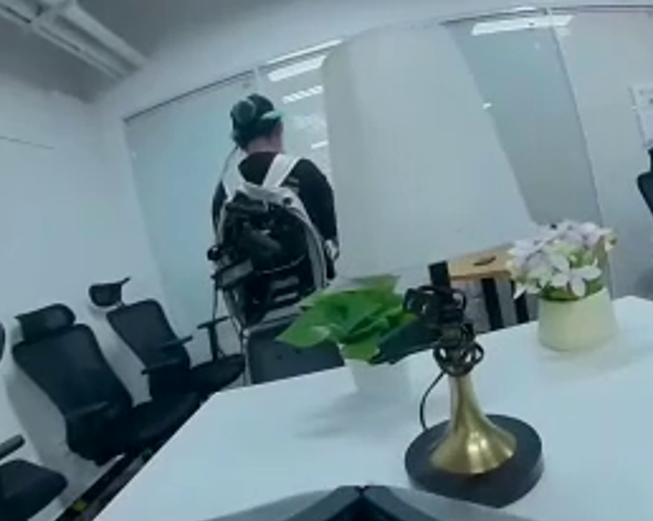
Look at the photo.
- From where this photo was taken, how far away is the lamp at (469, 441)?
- 28.7 centimeters
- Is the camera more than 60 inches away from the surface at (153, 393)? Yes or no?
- yes
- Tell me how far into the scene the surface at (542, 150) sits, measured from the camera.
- 231.9 centimeters
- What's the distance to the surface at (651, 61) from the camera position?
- 214.2 centimeters
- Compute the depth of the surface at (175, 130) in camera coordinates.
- 266.9 centimeters
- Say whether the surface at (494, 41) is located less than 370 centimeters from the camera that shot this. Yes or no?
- yes
